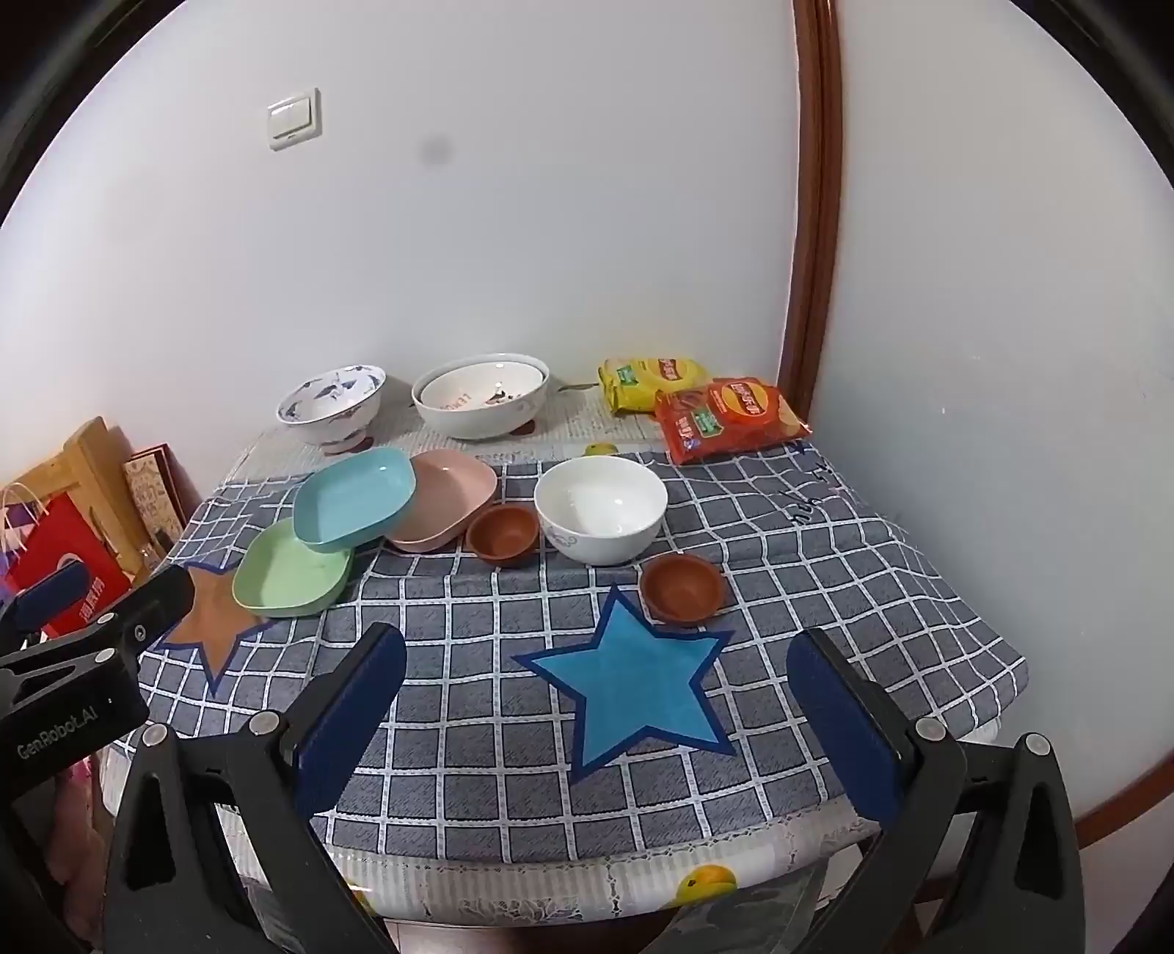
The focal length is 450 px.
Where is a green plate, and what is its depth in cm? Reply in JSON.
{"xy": [283, 577], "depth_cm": 40.0}
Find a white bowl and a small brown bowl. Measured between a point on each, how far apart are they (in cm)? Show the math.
White bowl: pixel (601, 508), depth ≈ 45.9 cm
Small brown bowl: pixel (682, 588), depth ≈ 38.6 cm
Gap in the image plane ≈ 9.8 cm
Depth gap = 45.9 - 38.6 = 7.3 cm
Straight-line distance = √(gap in the image plane² + depth gap²) = √(9.8² + 7.3²) = 12.2 cm
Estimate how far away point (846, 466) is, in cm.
68.7
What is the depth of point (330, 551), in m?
0.381
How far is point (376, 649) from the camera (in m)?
0.093
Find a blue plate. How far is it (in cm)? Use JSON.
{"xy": [356, 498], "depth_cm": 45.4}
